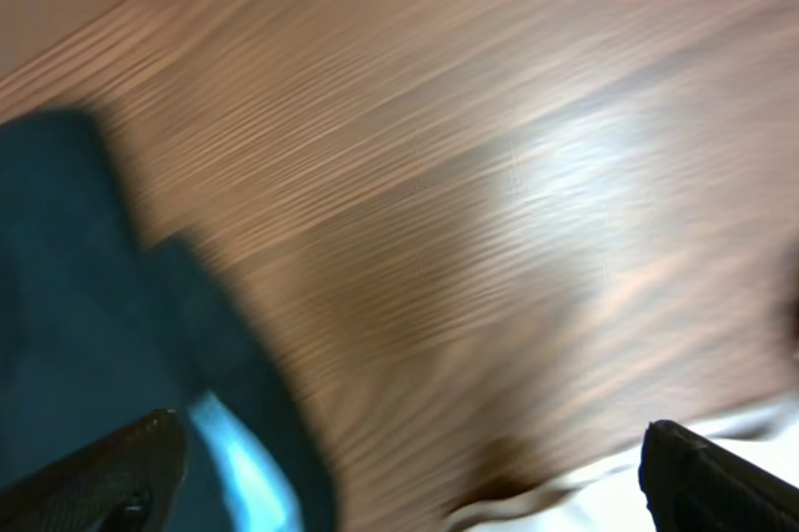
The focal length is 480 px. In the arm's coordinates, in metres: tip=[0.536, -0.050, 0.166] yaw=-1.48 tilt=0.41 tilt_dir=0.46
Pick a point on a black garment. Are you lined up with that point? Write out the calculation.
Black garment: pixel (93, 330)
Spot straight below the gripper: (463, 307)
Offset right in the picture ≈ -0.220 m
Offset up in the picture ≈ -0.020 m
Picture right, in the arm's axes = (cos(yaw), sin(yaw)) = (cos(-1.48), sin(-1.48)) = (0.091, -0.996)
Picture up, in the arm's axes = (-sin(yaw), cos(yaw)) = (0.996, 0.091)
Move = offset right × picture right + offset up × picture up = -0.220 × (0.091, -0.996) + (-0.020) × (0.996, 0.091) = (-0.040, 0.217) m
Target = tip + move = (0.536, -0.050) + (-0.040, 0.217) = (0.496, 0.167) m
Length of the move = √((-0.040)² + 0.217²) = 0.221 m
Lined up (within 0.02 m)? 0.221 ≥ 0.02, so no
